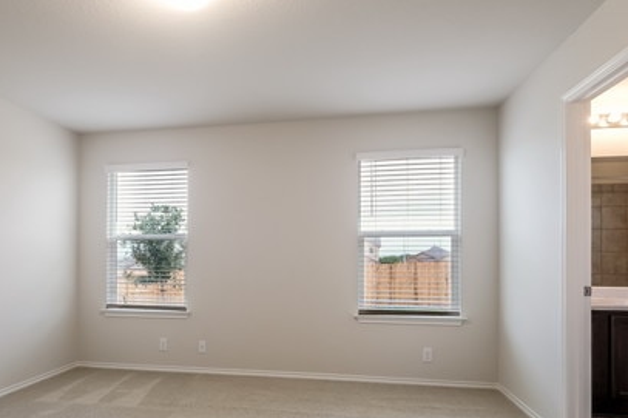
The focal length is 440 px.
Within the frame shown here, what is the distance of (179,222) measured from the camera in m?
4.61

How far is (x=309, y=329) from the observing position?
436cm

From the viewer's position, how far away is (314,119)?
4.53m

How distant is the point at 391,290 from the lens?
4.40 meters

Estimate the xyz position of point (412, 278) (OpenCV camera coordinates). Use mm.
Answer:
(927, 683, 4408)

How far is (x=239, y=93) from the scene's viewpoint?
3.77m

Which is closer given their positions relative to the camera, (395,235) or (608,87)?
(608,87)

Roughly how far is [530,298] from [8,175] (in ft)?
14.5

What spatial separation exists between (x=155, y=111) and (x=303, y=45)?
6.05 ft

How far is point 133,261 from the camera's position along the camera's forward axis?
4.61 metres

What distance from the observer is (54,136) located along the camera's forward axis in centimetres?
433

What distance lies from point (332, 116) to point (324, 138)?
0.71ft

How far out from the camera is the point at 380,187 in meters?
4.48

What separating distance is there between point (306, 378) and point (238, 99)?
8.90ft

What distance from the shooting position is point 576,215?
3.03m

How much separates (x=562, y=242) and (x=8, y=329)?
14.3 feet

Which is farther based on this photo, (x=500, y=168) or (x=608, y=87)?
(x=500, y=168)

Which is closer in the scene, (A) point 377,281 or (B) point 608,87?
(B) point 608,87

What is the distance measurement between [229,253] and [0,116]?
2392 mm

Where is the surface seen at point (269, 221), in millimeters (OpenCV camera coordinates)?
(-471, 134, 4492)

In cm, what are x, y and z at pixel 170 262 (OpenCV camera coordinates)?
(-155, 58, 458)
